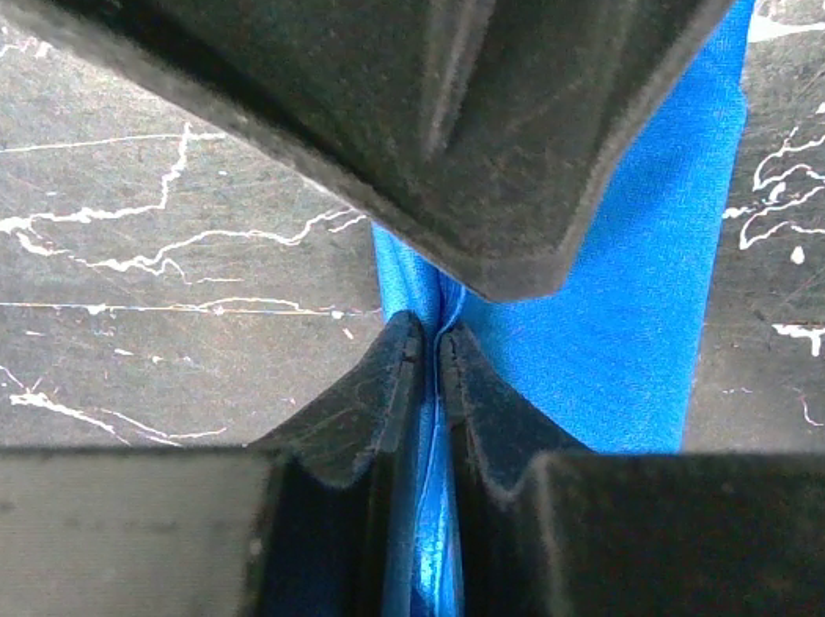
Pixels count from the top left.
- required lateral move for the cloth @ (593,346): right
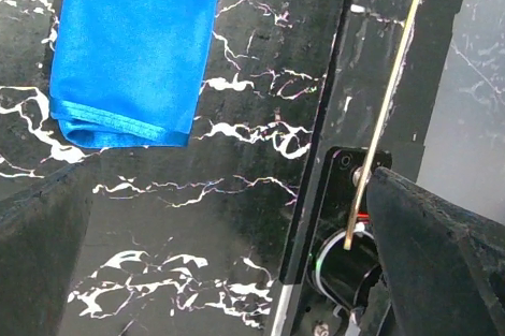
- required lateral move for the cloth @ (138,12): left
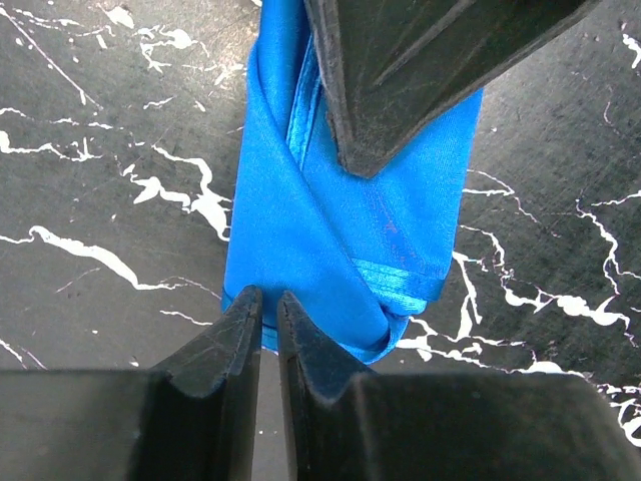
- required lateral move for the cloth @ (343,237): right
